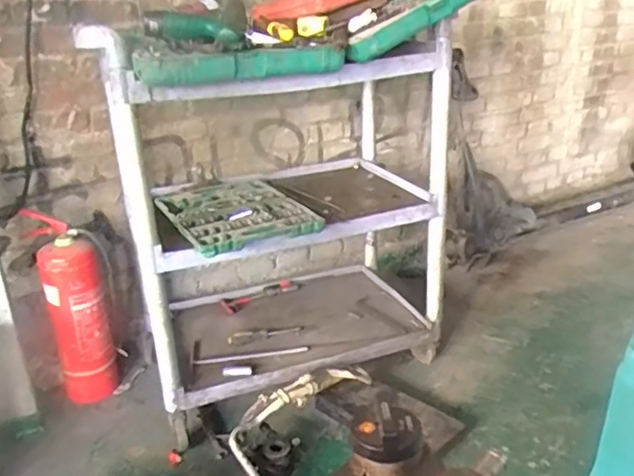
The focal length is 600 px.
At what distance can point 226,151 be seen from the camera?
1682 millimetres

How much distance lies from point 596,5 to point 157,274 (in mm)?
1850

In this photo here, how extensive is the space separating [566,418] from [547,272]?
2.196 ft

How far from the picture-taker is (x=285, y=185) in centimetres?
152.4

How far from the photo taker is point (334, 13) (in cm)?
119.6

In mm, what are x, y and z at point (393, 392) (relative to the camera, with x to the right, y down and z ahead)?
(177, 357, 1388)

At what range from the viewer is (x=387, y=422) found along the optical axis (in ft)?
1.437

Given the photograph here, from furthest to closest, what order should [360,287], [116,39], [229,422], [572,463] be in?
[360,287] → [229,422] → [572,463] → [116,39]

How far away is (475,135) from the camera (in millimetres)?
2018

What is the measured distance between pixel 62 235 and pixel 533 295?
1.306 meters

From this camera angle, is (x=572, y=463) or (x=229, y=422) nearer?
(x=572, y=463)

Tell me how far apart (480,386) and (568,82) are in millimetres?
1335

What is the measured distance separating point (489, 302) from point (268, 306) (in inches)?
25.63

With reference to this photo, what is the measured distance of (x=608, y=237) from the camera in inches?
82.32

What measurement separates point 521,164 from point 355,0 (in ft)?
4.116

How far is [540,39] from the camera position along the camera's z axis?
2.097 m

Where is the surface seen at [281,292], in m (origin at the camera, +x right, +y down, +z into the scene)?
(-0.101, 0.153, 1.673)

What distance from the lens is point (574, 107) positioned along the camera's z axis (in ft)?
7.461

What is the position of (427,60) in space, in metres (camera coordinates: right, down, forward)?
(0.224, -0.361, 1.216)

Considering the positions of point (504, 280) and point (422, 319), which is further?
point (504, 280)

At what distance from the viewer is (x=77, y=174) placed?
4.641 ft

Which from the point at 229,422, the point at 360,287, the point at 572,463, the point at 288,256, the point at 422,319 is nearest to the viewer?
the point at 572,463
